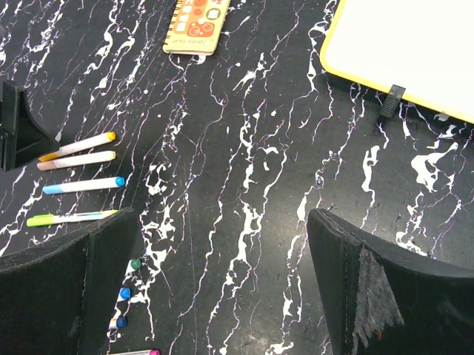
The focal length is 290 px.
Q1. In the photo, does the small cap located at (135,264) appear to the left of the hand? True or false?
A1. True.

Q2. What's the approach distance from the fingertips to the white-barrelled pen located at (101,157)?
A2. 19.3 centimetres.

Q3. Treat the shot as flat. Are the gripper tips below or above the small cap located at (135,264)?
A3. Above.

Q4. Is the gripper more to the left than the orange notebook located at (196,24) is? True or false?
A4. False.

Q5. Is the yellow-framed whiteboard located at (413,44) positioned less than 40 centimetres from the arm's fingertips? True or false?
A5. True.

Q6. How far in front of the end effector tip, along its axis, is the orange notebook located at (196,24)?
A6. 34.9 centimetres.

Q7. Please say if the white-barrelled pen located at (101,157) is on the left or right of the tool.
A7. Left.

